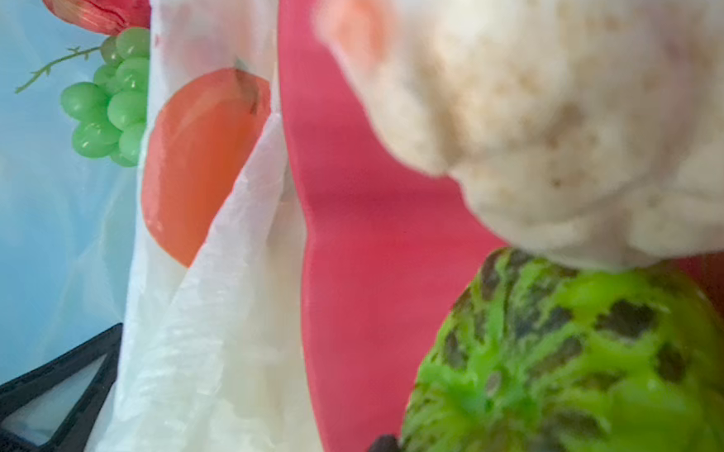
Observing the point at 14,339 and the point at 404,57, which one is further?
the point at 14,339

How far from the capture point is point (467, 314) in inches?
3.67

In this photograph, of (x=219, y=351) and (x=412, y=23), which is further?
(x=219, y=351)

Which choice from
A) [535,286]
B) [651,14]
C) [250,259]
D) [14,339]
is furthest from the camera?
[14,339]

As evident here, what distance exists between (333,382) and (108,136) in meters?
0.226

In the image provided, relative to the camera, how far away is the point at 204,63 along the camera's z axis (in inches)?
7.10

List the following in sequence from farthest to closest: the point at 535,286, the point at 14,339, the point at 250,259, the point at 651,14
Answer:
1. the point at 14,339
2. the point at 250,259
3. the point at 535,286
4. the point at 651,14

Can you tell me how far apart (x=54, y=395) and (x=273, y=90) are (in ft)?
0.798

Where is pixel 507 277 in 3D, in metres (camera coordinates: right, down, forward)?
(0.023, 0.008, 0.089)

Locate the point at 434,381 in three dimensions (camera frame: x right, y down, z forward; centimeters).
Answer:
(1.2, 2.3, 9.4)

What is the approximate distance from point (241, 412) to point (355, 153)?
0.082 meters

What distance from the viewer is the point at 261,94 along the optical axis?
0.620ft

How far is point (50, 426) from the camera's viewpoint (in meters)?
0.359

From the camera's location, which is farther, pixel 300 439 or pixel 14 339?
pixel 14 339

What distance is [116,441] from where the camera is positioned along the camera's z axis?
0.618 feet

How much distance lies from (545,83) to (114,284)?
389mm

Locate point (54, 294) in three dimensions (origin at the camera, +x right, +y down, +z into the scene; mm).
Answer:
(-158, 31, 400)

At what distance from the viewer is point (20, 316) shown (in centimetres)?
39.2

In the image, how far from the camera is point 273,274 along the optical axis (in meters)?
0.183

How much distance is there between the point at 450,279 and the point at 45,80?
0.302 meters

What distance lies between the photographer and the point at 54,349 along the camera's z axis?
401 millimetres

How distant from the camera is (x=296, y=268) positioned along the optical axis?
7.33 inches

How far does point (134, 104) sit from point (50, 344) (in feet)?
0.506
